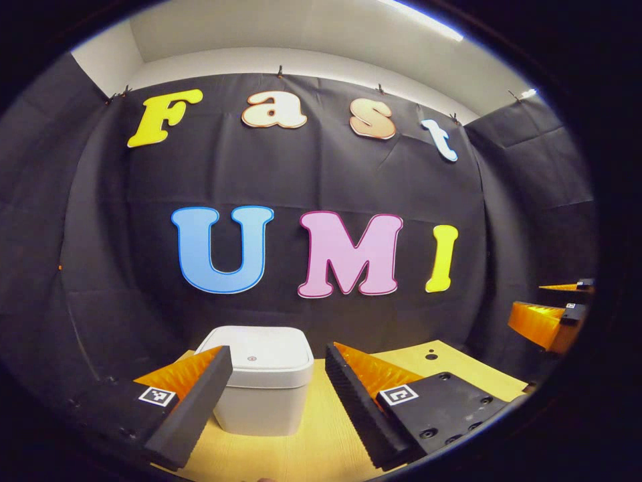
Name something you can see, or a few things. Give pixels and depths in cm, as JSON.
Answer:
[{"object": "bin", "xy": [263, 387], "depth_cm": 26.4}]

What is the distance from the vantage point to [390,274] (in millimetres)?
739

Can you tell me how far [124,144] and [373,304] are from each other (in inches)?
47.63

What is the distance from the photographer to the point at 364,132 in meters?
0.722

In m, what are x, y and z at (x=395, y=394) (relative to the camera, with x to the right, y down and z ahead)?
(0.038, 0.074, 0.066)

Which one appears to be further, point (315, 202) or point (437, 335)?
point (437, 335)

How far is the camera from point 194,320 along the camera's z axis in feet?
2.028

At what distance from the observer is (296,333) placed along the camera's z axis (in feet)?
1.443

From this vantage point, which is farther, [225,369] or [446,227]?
[446,227]

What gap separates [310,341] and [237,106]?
3.422 feet

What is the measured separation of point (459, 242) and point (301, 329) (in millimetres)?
776

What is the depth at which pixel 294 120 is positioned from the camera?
2.201 ft

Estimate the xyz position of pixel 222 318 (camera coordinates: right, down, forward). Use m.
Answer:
(-0.334, 0.311, 0.640)

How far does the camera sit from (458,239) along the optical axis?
80.4cm

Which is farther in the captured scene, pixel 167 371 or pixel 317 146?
pixel 317 146

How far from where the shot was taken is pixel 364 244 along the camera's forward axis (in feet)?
2.336

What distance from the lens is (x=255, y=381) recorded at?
260 mm

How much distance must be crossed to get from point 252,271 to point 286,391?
1.449 ft
